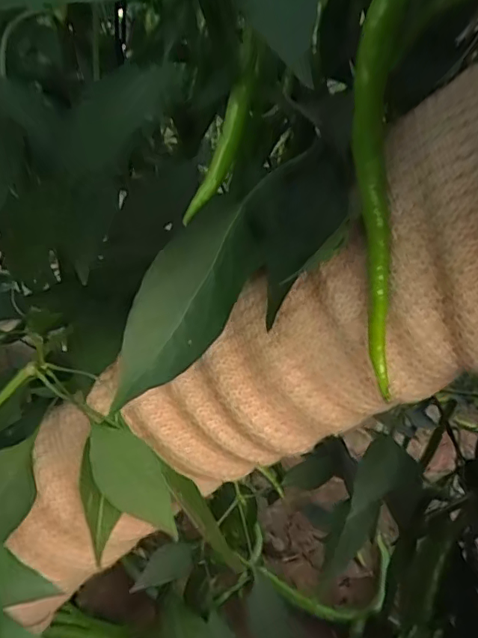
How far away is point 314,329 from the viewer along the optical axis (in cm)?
22.1

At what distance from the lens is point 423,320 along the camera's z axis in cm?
20.1

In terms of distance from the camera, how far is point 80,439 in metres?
0.26

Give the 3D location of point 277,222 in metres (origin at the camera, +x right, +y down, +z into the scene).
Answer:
(0.015, -0.036, 0.204)

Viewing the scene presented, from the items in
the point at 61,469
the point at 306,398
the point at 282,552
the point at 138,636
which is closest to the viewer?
the point at 306,398

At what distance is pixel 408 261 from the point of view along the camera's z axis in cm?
19.6

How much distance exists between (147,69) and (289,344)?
116 mm

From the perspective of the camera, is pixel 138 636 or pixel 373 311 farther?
pixel 138 636

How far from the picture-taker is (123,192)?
0.22 metres

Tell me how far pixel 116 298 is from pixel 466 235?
0.544 ft

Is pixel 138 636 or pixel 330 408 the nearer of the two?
pixel 330 408

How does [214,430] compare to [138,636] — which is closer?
[214,430]

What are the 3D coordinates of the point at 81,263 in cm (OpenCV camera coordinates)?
(-7.1, -2.5, 24.7)

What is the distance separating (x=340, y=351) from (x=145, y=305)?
0.277 feet

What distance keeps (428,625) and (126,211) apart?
0.37m

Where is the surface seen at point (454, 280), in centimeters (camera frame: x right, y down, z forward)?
(7.4, -1.3, 18.6)

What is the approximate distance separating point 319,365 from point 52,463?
0.14 meters

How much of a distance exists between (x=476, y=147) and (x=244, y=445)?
16.1cm

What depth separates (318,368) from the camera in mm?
226

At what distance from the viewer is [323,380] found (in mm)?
228

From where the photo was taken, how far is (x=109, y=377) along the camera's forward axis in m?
0.27

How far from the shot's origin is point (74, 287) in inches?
9.99

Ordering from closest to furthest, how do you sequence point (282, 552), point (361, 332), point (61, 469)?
point (361, 332) → point (61, 469) → point (282, 552)
